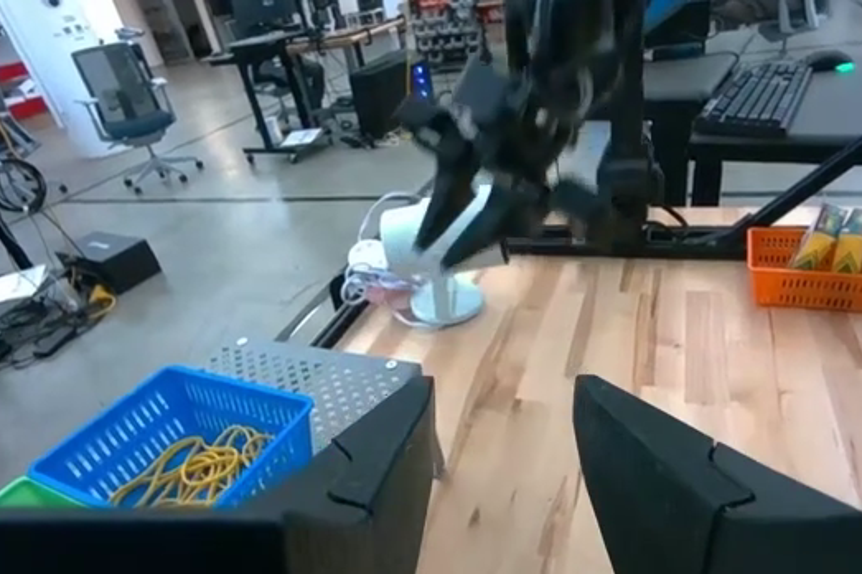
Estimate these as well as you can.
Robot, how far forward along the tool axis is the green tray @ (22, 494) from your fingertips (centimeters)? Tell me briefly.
About 17.5 cm, forward only.

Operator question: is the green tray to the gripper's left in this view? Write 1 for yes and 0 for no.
1

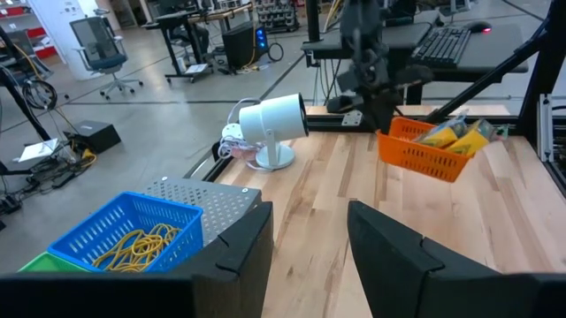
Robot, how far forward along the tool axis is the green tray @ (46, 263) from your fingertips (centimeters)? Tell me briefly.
About 17.6 cm, forward only.

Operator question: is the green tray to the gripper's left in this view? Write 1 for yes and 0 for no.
1

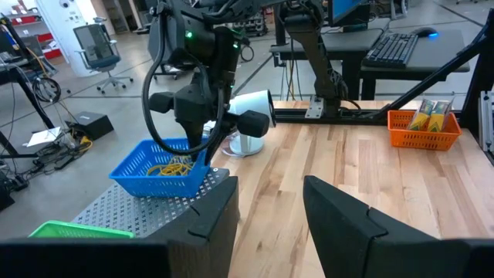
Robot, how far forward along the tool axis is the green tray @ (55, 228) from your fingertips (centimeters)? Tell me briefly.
About 17.6 cm, forward only.

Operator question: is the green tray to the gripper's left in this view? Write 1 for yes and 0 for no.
1

